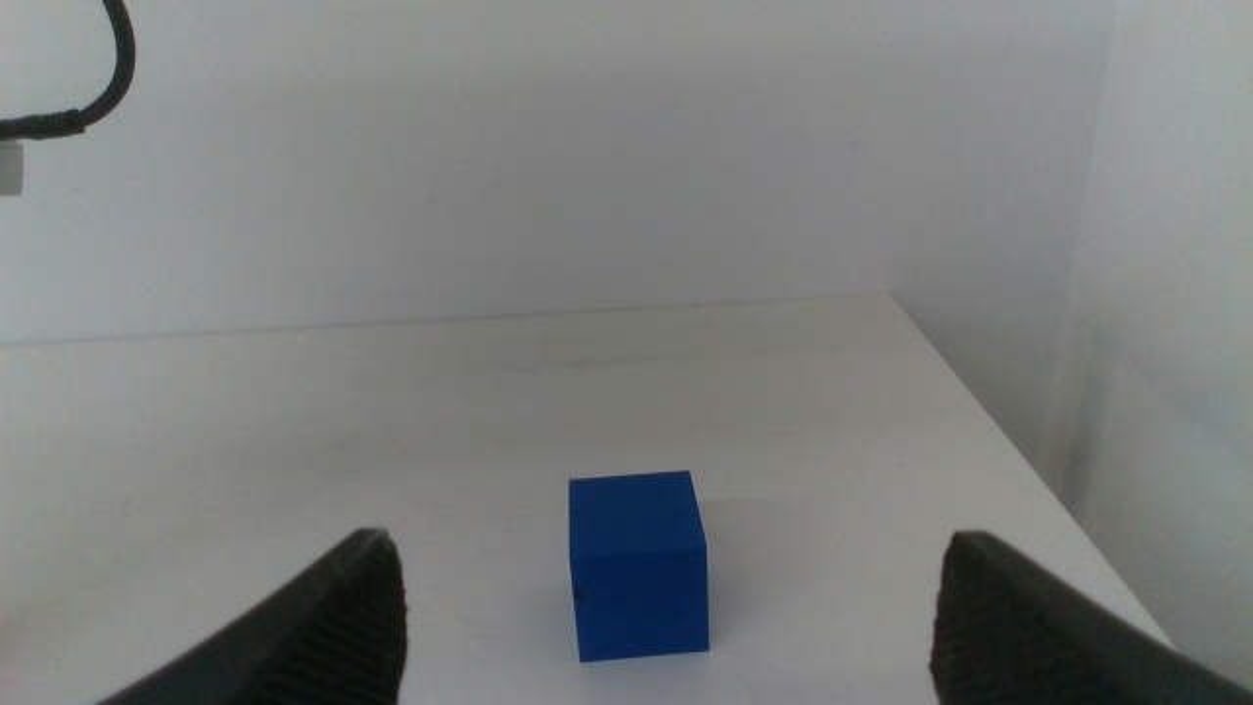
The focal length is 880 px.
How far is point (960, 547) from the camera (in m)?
0.111
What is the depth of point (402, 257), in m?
0.645
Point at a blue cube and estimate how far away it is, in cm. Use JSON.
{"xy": [637, 561], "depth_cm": 31.4}
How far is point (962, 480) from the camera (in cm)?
43.0
